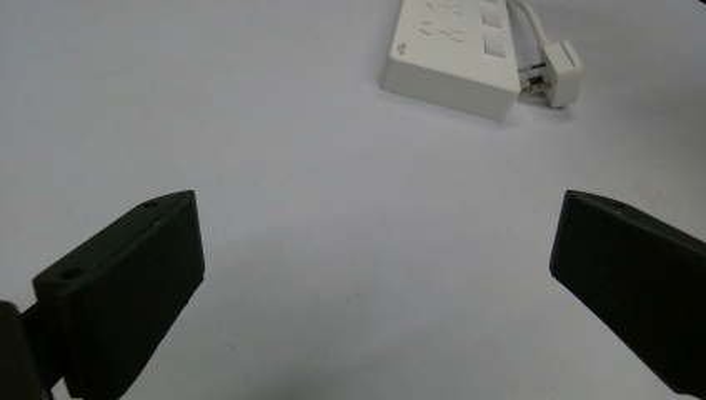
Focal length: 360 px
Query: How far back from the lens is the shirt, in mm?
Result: I don't see the shirt anywhere in the frame.
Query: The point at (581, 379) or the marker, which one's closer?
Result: I don't see a marker.
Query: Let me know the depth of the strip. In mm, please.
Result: approx. 247mm
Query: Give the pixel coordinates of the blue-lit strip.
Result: I don't see any blue-lit strip in this image.
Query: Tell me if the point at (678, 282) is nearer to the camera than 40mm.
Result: nope
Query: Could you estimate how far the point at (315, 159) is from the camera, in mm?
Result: approx. 193mm
